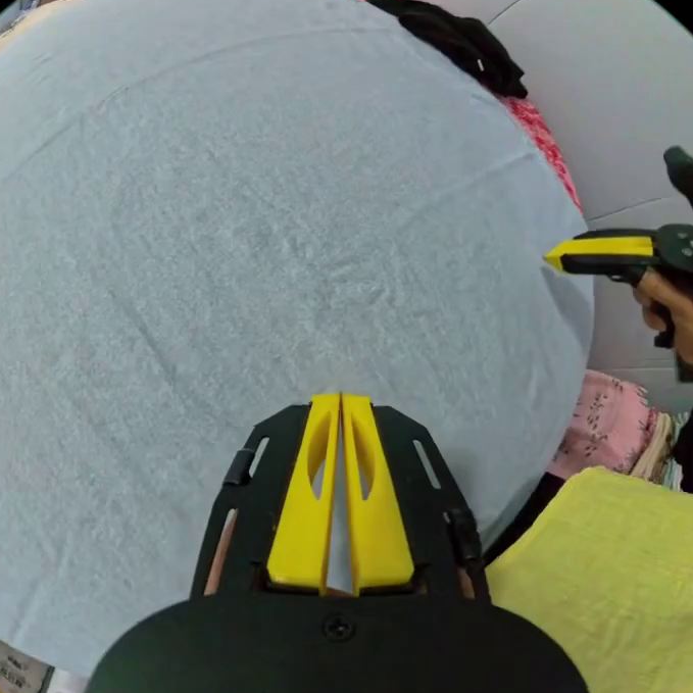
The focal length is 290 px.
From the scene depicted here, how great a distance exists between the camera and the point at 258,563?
0.174 feet

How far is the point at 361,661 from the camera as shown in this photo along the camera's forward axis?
30 mm

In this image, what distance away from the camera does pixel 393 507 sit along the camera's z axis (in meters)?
0.070

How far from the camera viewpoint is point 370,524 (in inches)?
2.57

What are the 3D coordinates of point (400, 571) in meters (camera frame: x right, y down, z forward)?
(0.013, 0.051, 0.053)

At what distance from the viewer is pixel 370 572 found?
0.175 ft

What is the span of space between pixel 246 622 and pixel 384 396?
0.163m

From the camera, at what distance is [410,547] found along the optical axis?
0.059m

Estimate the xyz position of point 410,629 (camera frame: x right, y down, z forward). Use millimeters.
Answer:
(13, 51, 36)

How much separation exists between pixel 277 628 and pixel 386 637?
21 mm

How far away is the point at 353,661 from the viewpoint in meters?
0.030

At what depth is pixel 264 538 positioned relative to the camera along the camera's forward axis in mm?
59

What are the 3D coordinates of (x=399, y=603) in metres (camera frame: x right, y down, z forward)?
(0.011, 0.049, 0.041)

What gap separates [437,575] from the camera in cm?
5.1
